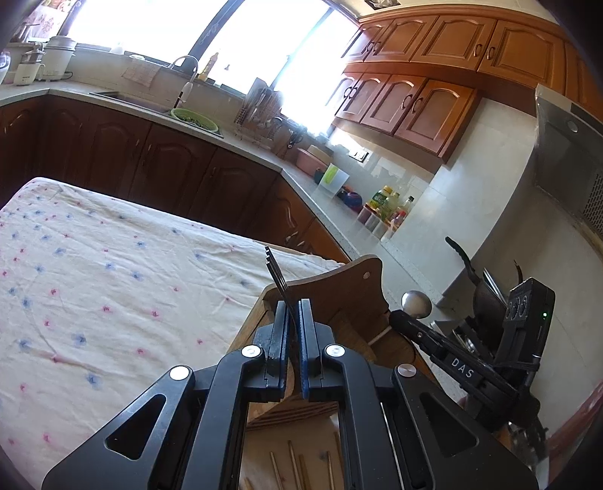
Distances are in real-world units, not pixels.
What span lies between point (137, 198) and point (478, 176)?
58.03 inches

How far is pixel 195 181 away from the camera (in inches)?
40.65

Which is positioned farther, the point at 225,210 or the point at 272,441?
the point at 225,210

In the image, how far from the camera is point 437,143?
73.5 centimetres

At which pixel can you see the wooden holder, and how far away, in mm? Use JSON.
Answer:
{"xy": [339, 290], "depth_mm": 167}

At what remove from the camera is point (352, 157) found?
1.550 metres

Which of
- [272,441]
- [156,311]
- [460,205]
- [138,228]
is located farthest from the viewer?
[460,205]

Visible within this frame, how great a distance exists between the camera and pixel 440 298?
0.670 m

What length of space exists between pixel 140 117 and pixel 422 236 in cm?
128.4

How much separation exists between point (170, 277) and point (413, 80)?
1.335 meters

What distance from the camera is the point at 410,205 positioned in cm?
106.3

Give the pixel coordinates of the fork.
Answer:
[277,277]

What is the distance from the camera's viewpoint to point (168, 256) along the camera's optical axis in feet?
0.975

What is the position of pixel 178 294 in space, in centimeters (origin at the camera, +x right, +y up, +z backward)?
(-13.9, -5.7, -26.0)

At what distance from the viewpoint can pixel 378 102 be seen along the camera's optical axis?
1049 mm

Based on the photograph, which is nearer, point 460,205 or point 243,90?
point 460,205

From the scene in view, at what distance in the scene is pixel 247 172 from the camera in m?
1.096

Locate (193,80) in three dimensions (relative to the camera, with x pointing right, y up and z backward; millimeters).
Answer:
(-610, 1060, -1096)

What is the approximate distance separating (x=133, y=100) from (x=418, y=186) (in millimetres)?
1756
